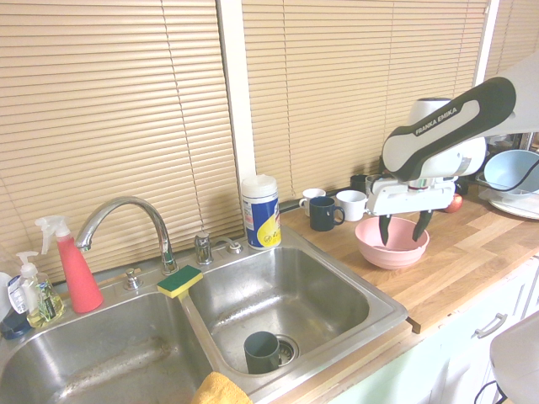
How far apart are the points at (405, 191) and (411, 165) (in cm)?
18.5
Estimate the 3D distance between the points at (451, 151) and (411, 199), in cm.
19.5
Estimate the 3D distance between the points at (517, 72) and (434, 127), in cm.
12.2
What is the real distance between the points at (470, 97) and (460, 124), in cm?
3.8
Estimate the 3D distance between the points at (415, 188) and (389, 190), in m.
0.056
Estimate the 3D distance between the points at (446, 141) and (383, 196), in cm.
25.2
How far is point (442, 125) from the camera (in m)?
0.501
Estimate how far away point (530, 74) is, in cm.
40.3
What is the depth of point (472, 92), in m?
0.454
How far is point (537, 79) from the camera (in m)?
0.397
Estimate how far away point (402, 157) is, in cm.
58.0
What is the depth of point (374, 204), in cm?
74.5
